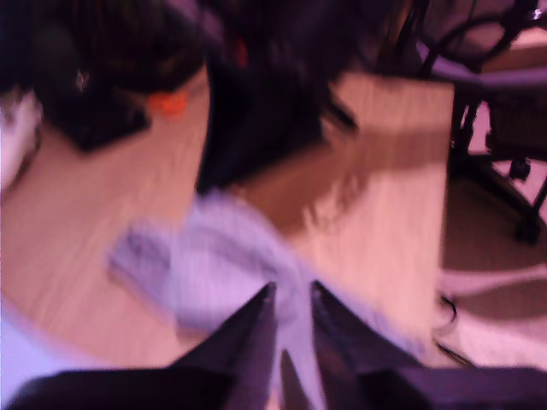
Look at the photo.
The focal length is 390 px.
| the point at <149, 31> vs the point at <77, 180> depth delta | 3.6 in. |
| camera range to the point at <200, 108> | 21.2 in. |
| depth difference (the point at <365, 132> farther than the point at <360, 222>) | 4.7 in. |
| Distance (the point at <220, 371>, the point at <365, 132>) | 17.0 in. |
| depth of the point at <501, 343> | 39.0 in. |
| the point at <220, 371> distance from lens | 3.1 in. |
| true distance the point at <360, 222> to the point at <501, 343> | 34.2 in. |
